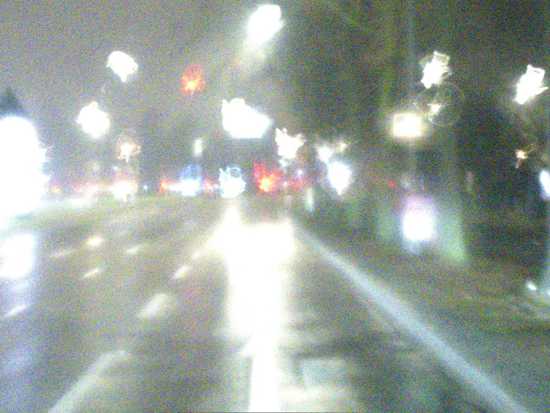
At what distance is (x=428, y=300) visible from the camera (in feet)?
47.0

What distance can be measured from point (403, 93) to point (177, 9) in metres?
10.5

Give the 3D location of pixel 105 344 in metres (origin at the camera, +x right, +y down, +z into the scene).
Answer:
(-1.67, 1.35, 11.60)

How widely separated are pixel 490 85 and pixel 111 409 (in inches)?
1350

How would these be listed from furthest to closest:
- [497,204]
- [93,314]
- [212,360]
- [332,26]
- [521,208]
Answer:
[497,204] > [521,208] > [332,26] > [93,314] > [212,360]

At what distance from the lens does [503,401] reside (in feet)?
26.9

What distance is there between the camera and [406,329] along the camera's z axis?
13268 mm

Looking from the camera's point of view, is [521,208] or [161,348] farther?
[521,208]

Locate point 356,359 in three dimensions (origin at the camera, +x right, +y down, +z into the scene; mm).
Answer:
(728, 1358, 10540)

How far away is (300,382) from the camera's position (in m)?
9.48

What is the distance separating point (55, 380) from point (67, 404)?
47.7 inches

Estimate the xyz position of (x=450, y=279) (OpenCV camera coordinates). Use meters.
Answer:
(2.55, 1.06, 17.16)

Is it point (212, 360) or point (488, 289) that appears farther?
point (488, 289)

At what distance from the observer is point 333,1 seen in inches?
1117

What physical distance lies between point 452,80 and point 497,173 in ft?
77.0

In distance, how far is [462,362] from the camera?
981 centimetres

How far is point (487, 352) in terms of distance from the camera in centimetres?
996

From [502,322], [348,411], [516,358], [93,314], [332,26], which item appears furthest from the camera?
[332,26]

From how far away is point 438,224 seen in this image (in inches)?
919

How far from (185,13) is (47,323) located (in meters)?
24.0

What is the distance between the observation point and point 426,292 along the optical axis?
15.2 metres

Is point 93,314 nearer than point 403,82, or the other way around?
point 93,314

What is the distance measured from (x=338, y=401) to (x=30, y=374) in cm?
274
